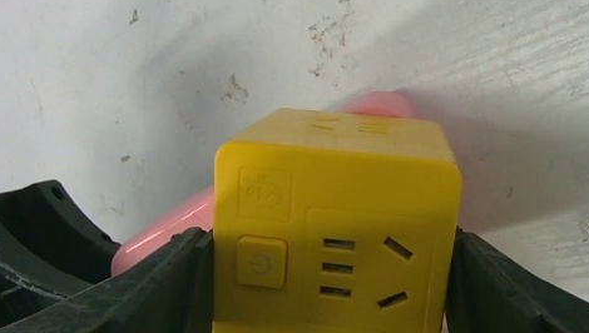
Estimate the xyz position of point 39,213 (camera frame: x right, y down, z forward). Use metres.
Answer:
(-0.116, 0.022, 0.259)

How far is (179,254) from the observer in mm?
120

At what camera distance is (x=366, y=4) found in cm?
21.6

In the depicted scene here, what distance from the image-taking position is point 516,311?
85 mm

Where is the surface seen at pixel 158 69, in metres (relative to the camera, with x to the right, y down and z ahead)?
(-0.078, -0.056, 0.324)

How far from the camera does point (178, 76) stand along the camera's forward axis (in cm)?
31.3

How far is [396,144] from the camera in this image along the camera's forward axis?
0.448ft

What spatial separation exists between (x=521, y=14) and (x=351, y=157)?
3.65 inches

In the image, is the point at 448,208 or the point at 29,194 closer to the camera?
the point at 448,208

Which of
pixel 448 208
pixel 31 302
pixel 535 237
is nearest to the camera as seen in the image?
pixel 448 208

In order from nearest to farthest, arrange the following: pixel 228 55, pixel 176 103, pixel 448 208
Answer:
pixel 448 208 → pixel 228 55 → pixel 176 103

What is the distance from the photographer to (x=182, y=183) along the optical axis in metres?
0.329

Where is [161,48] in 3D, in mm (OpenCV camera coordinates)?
(-76, -68, 319)

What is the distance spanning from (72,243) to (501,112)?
0.639 ft

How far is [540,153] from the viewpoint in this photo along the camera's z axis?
0.177m

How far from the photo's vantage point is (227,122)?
0.289m

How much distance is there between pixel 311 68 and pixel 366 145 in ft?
0.384

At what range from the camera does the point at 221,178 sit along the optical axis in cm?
13.4

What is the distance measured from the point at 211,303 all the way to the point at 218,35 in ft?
0.584

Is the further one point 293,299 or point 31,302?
point 31,302

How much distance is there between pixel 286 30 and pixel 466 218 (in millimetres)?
116

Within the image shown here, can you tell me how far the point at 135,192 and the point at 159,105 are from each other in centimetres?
6.9

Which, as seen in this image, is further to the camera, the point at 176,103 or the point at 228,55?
the point at 176,103
